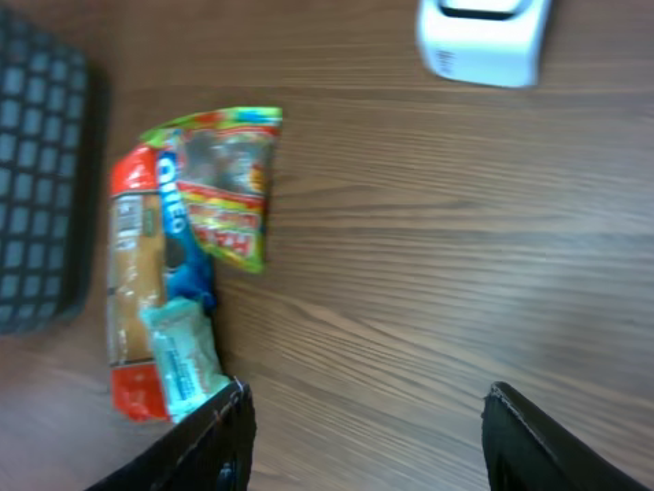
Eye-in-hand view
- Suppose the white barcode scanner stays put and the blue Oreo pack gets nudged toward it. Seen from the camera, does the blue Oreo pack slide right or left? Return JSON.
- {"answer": "right"}
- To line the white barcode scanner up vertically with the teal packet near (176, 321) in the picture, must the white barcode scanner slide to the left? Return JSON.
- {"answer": "yes"}
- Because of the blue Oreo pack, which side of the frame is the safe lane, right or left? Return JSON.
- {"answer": "right"}
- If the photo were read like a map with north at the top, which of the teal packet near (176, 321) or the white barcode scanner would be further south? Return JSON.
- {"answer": "the teal packet"}
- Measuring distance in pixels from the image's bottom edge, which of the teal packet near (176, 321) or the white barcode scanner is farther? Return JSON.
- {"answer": "the white barcode scanner"}
